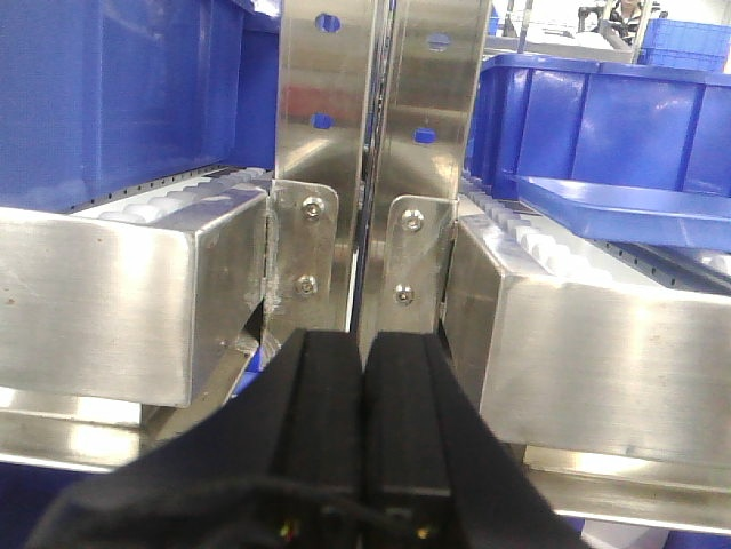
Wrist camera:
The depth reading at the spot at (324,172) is 314 mm.
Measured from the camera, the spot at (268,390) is 86 mm away.
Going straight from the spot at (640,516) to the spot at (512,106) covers 523 mm.
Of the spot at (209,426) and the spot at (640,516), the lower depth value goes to the spot at (209,426).
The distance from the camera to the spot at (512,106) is 675 mm.
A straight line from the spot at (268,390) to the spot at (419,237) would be 245 mm long.
